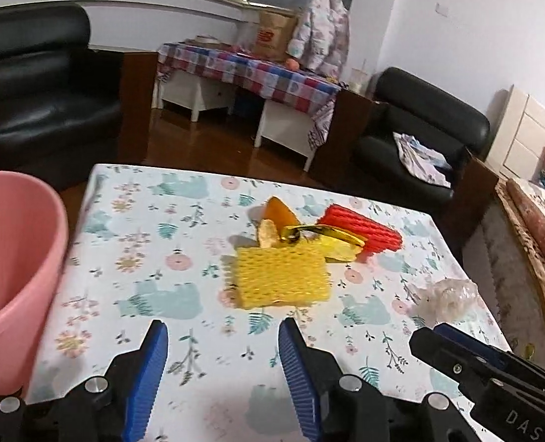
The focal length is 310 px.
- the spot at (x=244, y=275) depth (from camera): 0.25m
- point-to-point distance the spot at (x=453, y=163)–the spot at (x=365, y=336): 1.69m
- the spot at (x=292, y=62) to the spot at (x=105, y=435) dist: 1.84m
